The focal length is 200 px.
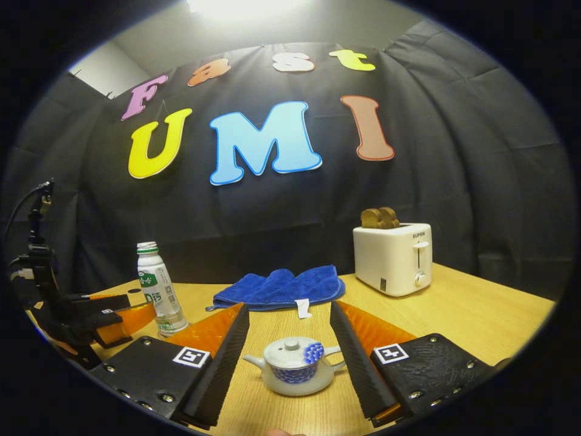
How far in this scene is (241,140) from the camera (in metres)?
0.63

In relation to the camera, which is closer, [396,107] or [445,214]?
[445,214]

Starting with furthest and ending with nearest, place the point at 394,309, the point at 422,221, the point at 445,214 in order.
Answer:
the point at 422,221 → the point at 445,214 → the point at 394,309

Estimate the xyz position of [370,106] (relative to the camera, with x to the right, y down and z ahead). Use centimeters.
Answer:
(34.9, -54.2, 65.7)

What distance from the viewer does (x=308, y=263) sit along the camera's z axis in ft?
2.00

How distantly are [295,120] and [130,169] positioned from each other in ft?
2.35

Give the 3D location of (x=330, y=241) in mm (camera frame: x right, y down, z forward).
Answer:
(128, 85, 613)

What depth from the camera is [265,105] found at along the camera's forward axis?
2.141ft

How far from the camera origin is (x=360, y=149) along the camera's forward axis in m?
0.64

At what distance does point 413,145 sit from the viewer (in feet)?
2.09

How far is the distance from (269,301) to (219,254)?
30.4 cm

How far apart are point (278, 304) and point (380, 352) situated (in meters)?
0.35

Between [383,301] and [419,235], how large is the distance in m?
0.17

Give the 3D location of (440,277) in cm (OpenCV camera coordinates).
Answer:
(39.2, 17.1, 37.1)

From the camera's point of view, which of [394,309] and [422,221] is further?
[422,221]

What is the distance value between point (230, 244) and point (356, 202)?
0.45m

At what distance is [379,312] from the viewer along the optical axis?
0.30 meters

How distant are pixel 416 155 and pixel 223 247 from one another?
0.84 meters

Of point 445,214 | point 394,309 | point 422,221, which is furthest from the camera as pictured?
point 422,221

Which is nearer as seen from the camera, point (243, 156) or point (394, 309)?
point (394, 309)

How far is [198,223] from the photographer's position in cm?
60.9

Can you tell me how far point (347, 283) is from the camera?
51.6 cm

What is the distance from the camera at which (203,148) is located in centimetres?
62.6
